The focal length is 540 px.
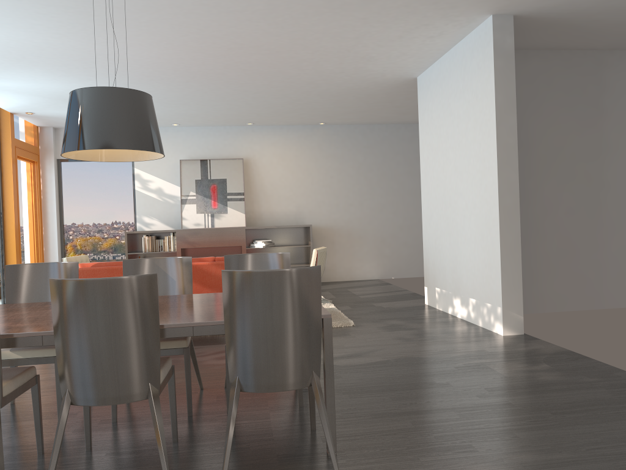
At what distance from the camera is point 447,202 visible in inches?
260

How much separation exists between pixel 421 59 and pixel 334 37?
1452mm

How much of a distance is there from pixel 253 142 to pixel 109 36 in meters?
5.27

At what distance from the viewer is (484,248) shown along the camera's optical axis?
5662mm

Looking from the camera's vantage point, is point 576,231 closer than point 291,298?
No

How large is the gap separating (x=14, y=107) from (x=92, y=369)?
7.45 m

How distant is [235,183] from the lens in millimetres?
10426

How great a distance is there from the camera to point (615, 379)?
379cm

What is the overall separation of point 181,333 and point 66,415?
0.61m

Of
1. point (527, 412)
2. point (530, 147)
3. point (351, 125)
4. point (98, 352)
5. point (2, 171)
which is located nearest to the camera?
point (98, 352)

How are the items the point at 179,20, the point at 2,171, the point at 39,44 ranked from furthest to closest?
1. the point at 2,171
2. the point at 39,44
3. the point at 179,20

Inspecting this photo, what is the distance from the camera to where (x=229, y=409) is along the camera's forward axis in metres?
2.55

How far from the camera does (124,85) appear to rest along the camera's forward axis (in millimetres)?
7362

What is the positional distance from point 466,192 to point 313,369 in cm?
401

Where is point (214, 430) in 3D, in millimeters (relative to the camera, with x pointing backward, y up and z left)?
(-3122, -1152, 565)

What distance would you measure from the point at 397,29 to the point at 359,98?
119 inches

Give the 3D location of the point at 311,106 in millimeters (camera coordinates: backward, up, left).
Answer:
(-9141, 2080, 26)

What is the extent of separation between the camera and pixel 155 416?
2.48 metres

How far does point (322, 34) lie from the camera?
5.68 m

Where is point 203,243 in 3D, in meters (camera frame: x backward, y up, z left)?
(-9.90, -0.24, 2.00)

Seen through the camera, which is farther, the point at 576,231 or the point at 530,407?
the point at 576,231

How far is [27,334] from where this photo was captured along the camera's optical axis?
8.27 feet

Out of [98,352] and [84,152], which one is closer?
[98,352]
